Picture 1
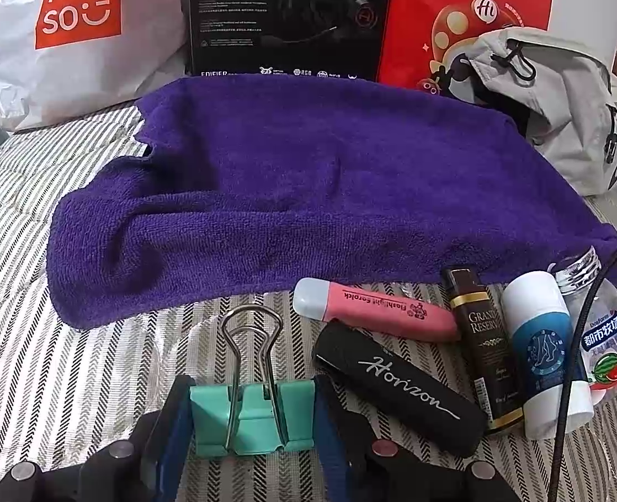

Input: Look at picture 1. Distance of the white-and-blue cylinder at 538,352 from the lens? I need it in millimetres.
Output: approximately 120 millimetres
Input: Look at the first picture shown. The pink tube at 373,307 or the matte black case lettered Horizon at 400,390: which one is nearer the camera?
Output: the matte black case lettered Horizon
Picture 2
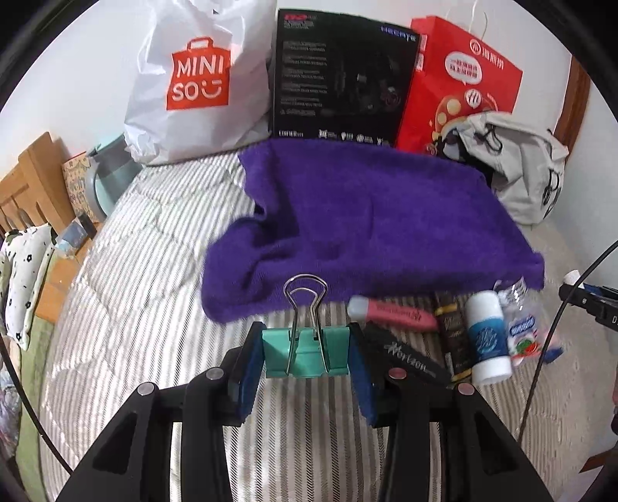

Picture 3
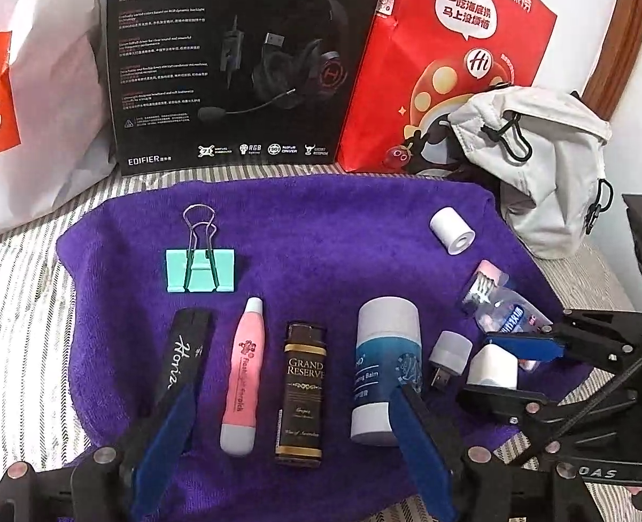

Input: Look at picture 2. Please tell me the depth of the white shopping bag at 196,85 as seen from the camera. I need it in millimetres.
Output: approximately 207 millimetres
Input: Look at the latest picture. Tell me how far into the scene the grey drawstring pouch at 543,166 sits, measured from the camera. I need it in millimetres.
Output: approximately 259 millimetres
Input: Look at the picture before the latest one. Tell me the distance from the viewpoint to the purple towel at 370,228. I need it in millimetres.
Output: approximately 231 millimetres
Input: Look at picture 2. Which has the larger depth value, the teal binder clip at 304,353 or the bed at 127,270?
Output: the bed
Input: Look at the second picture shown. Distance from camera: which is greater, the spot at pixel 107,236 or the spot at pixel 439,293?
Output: the spot at pixel 107,236
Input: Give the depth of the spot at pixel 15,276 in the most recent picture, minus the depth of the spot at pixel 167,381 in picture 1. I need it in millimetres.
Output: 51 millimetres
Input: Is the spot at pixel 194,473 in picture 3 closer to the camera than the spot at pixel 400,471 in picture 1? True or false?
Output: false
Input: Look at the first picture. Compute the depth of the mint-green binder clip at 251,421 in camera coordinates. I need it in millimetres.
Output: approximately 103 millimetres
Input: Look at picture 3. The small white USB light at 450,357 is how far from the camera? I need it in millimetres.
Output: approximately 175 millimetres
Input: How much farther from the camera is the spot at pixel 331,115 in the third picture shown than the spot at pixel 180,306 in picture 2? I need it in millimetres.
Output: 113 millimetres
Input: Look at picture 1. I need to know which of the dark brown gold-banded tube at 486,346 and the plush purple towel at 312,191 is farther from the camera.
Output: the plush purple towel
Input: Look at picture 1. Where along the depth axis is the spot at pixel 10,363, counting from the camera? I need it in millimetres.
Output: approximately 103 millimetres
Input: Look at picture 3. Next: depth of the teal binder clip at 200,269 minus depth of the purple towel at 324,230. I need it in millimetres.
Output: approximately -64 millimetres
